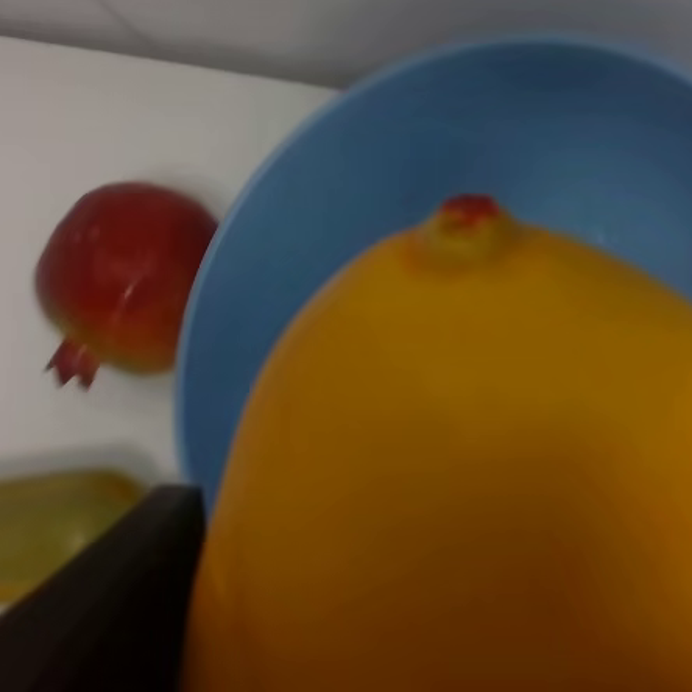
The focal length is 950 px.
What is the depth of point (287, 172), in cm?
31.7
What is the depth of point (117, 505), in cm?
36.8
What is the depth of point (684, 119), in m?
0.318
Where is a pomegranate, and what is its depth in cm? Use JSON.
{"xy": [122, 256], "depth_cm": 35.4}
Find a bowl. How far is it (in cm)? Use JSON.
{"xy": [596, 139], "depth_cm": 34.6}
